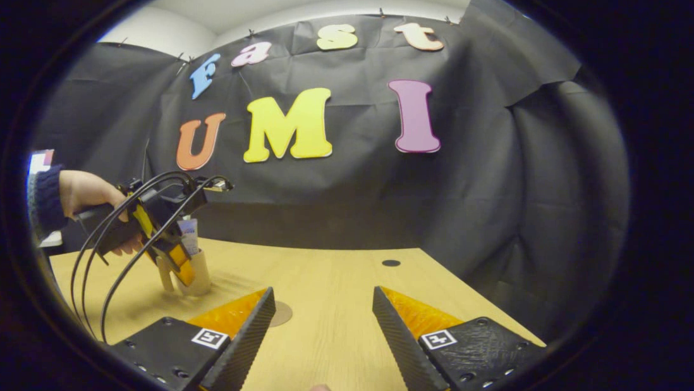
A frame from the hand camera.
Length of the straight line joining the point at (346, 112) and the point at (422, 236), in centimeters? Answer in JSON.
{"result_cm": 55.4}
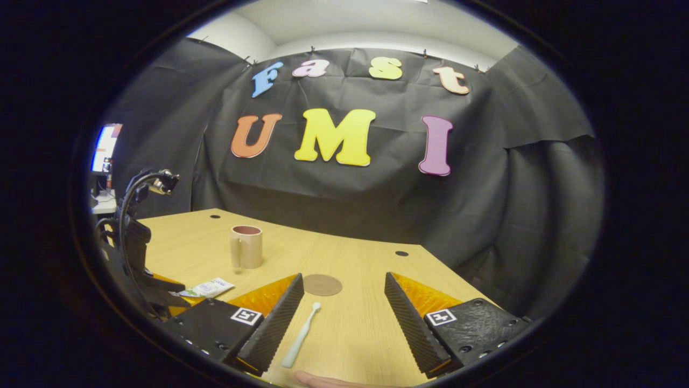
Length of the straight line joining the point at (386, 189) and the point at (332, 317), in centimeters? Answer in JSON.
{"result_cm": 57.9}
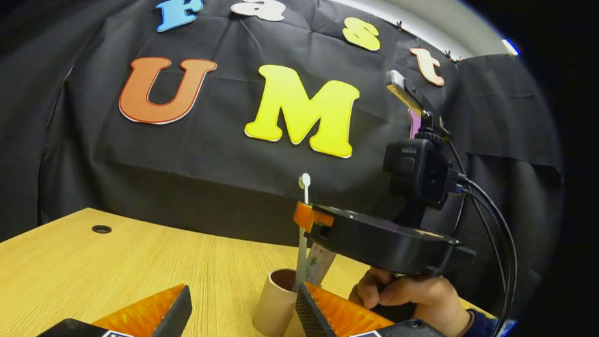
Length of the straight line joining the point at (79, 240) and the point at (75, 206), in centimeters? Answer in JSON.
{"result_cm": 29.8}
